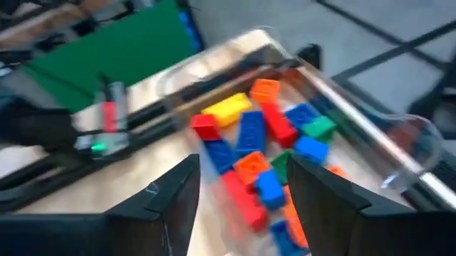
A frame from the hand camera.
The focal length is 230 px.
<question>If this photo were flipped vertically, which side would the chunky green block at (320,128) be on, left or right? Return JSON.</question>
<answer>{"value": "right"}</answer>
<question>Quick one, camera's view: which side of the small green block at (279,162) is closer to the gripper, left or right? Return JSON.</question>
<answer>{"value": "left"}</answer>
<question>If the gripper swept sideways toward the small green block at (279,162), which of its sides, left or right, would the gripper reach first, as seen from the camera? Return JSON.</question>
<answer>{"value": "left"}</answer>
